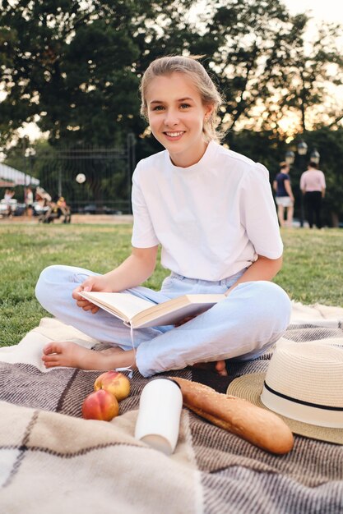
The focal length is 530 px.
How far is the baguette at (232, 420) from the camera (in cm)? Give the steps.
Endpoints: (172, 379), (293, 439)
Actual size ≈ 39.1 cm
Size in the image = √((293 - 172)² + (439 - 379)²) = 135 px
Depth = focal length · actual size / size in the image = 530 · 39.1 / 135 = 153.5 cm
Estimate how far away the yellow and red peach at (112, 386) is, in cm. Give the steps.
Endpoints: (93, 386), (130, 386)
Actual size ≈ 13.3 cm
Size in the image = 130 - 93 = 37 px
Depth = focal length · actual size / size in the image = 530 · 13.3 / 37 = 190.5 cm
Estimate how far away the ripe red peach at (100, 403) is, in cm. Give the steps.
Endpoints: (81, 406), (119, 406)
Actual size ≈ 11.9 cm
Size in the image = 119 - 81 = 38 px
Depth = focal length · actual size / size in the image = 530 · 11.9 / 38 = 166.0 cm
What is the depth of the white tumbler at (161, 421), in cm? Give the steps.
Endpoints: (166, 378), (155, 449)
Actual size ≈ 19.7 cm
Size in the image = √((166 - 155)² + (449 - 378)²) = 72 px
Depth = focal length · actual size / size in the image = 530 · 19.7 / 72 = 145.0 cm
